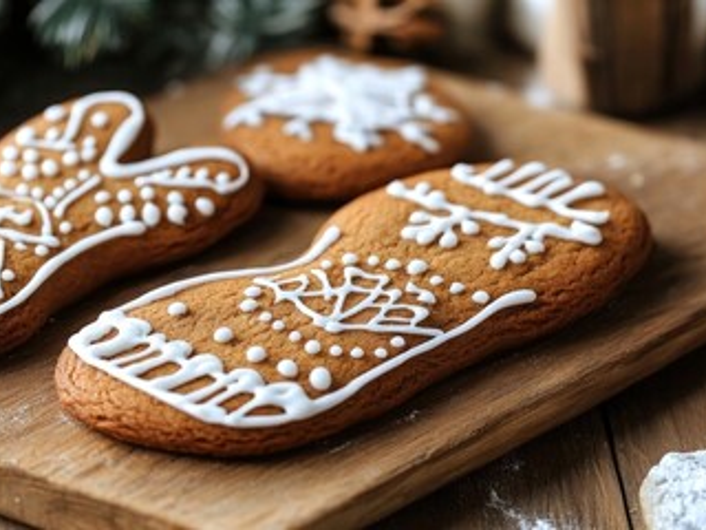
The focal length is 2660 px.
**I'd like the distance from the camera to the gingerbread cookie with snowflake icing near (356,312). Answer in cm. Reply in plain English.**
Measured from the camera, the gingerbread cookie with snowflake icing near (356,312) is 50 cm away.

